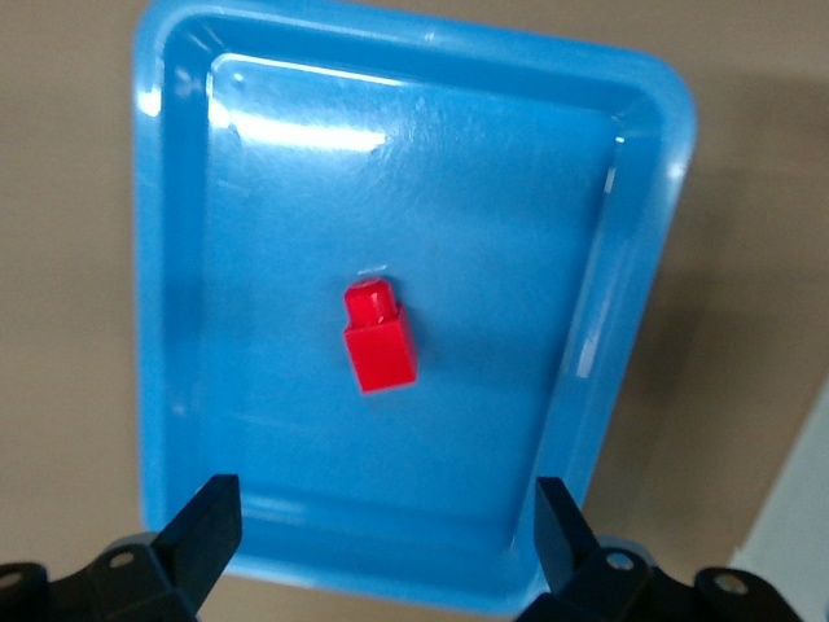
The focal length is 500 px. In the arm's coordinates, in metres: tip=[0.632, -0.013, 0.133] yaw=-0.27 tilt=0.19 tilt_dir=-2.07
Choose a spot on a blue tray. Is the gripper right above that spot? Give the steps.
Blue tray: pixel (156, 324)
Spot straight below the gripper: (407, 379)
Error right in the picture ≈ -0.133 m
Error up in the picture ≈ 0.032 m
Picture right, in the arm's axes = (cos(yaw), sin(yaw)) = (cos(-0.27), sin(-0.27)) = (0.964, -0.267)
Picture up, in the arm's axes = (-sin(yaw), cos(yaw)) = (0.267, 0.964)
Move = error right · picture right + error up · picture up = -0.133 · (0.964, -0.267) + 0.032 · (0.267, 0.964) = (-0.120, 0.066) m
Goal = tip + move = (0.632, -0.013) + (-0.120, 0.066) = (0.512, 0.053) m
Length of the move = √((-0.120)² + 0.066²) = 0.137 m
Lined up (within 0.02 m)? 0.137 ≥ 0.02, so no
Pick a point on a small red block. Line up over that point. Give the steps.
Small red block: pixel (380, 341)
Spot straight below the gripper: (407, 379)
Error right in the picture ≈ -0.013 m
Error up in the picture ≈ 0.022 m
Picture right, in the arm's axes = (cos(yaw), sin(yaw)) = (cos(-0.27), sin(-0.27)) = (0.964, -0.267)
Picture up, in the arm's axes = (-sin(yaw), cos(yaw)) = (0.267, 0.964)
Move = error right · picture right + error up · picture up = -0.013 · (0.964, -0.267) + 0.022 · (0.267, 0.964) = (-0.007, 0.025) m
Goal = tip + move = (0.632, -0.013) + (-0.007, 0.025) = (0.625, 0.012) m
Length of the move = √((-0.007)² + 0.025²) = 0.026 m
Lined up before the move (within 0.02 m)? 0.026 ≥ 0.02, so no
